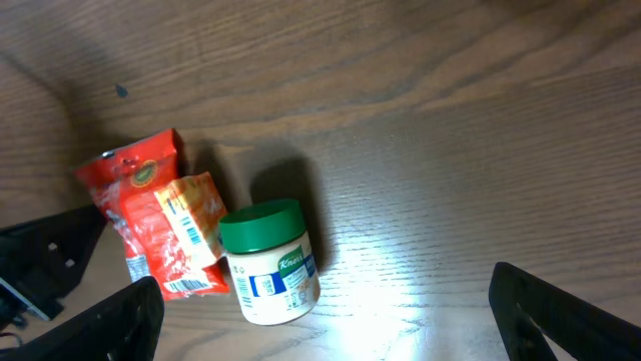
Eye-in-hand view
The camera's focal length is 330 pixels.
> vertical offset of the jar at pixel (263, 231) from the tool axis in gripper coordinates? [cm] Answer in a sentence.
The gripper's vertical error to the jar at pixel (263, 231), expressed in its own frame, is 5.8 cm down.
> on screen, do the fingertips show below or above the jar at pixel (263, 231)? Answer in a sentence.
In the shot, the fingertips are below the jar at pixel (263, 231).
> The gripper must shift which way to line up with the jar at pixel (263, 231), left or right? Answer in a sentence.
Measured against the claw, the jar at pixel (263, 231) lies left.
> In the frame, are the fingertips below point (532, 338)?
No.
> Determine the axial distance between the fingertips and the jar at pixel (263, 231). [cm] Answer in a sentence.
The remaining forward travel before the fingers are even with the jar at pixel (263, 231) is 12.3 cm.
